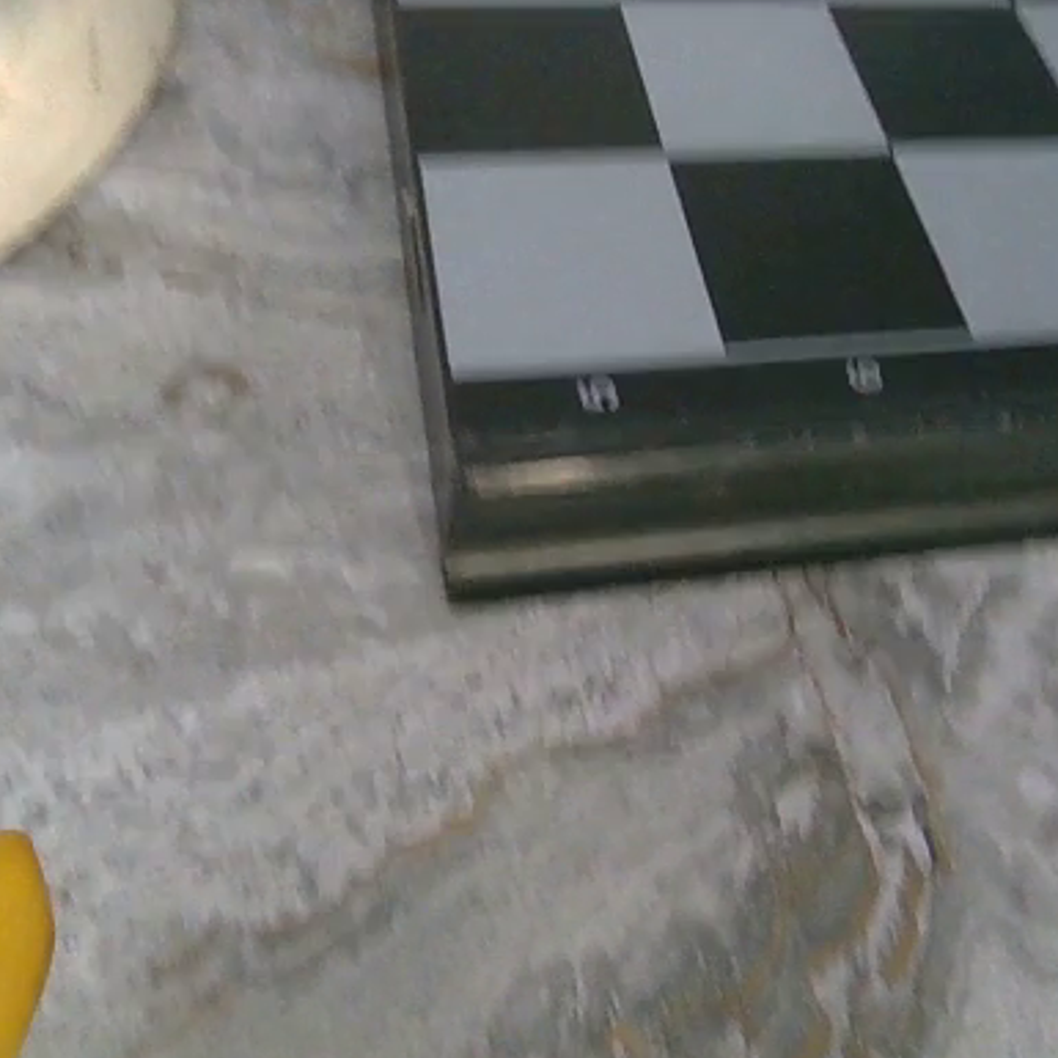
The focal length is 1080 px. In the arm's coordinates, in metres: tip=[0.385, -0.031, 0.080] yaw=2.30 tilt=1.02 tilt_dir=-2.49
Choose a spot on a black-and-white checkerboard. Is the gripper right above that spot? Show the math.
Black-and-white checkerboard: pixel (836, 116)
Spot straight below the gripper: (520, 984)
Gap right in the picture ≈ 0.049 m
Gap up in the picture ≈ 0.130 m
Picture right, in the arm's axes = (cos(yaw), sin(yaw)) = (cos(2.30), sin(2.30)) = (-0.666, 0.746)
Picture up, in the arm's axes = (-sin(yaw), cos(yaw)) = (-0.746, -0.666)
Move = gap right · picture right + gap up · picture up = 0.049 · (-0.666, 0.746) + 0.130 · (-0.746, -0.666) = (-0.130, -0.050) m
New position = tip + move = (0.385, -0.031) + (-0.130, -0.050) = (0.255, -0.081) m
Distance to move = √((-0.130)² + (-0.050)²) = 0.139 m
Lined up (within 0.02 m)? 0.139 ≥ 0.02, so no
